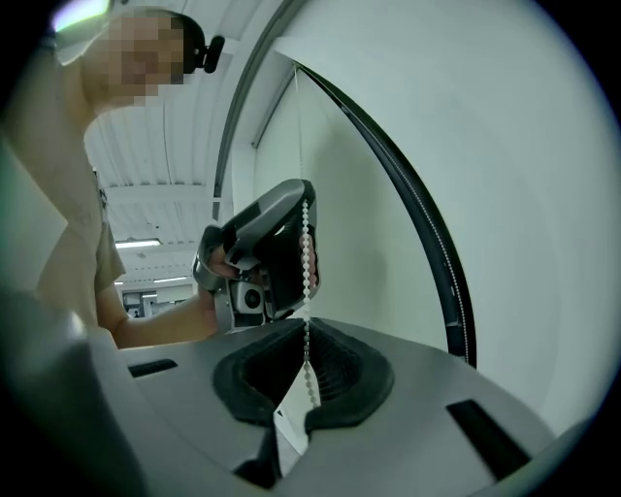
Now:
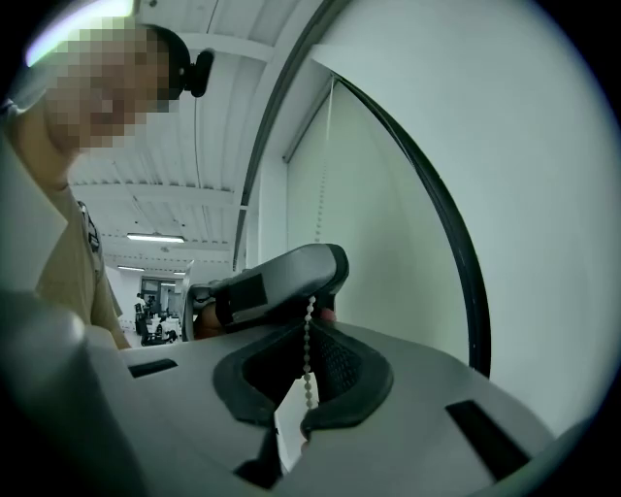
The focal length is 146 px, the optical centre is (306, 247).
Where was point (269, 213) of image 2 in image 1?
[241, 194]
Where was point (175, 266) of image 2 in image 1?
[153, 274]
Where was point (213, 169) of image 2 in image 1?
[184, 163]
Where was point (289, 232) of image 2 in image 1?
hidden
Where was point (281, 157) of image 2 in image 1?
[250, 144]
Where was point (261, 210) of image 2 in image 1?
[234, 191]
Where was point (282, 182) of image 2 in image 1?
[253, 166]
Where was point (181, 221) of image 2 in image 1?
[155, 223]
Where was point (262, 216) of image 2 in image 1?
[235, 197]
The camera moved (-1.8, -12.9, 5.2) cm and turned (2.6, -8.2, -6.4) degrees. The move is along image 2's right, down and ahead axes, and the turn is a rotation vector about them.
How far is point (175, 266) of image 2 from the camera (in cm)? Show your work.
Match in image 1: (153, 274)
Lens distortion: too large to triangulate
Depth ≈ 430.6 cm
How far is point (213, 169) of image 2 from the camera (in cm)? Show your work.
Match in image 1: (184, 163)
Lens distortion: too large to triangulate
Depth ≈ 147.6 cm
